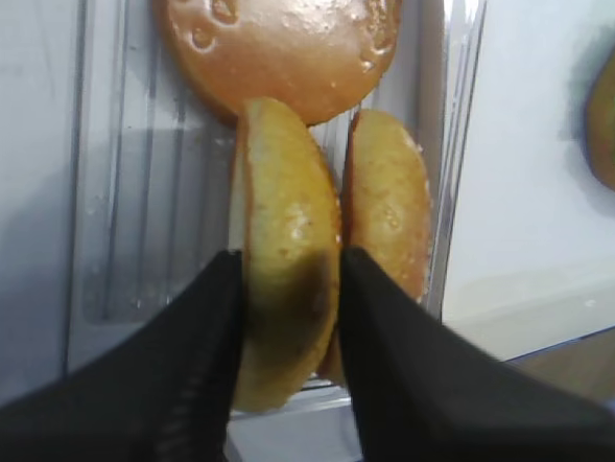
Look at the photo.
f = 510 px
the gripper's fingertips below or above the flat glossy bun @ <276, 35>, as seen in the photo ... below
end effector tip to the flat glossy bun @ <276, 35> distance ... 9.5 cm
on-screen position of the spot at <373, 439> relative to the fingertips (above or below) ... below
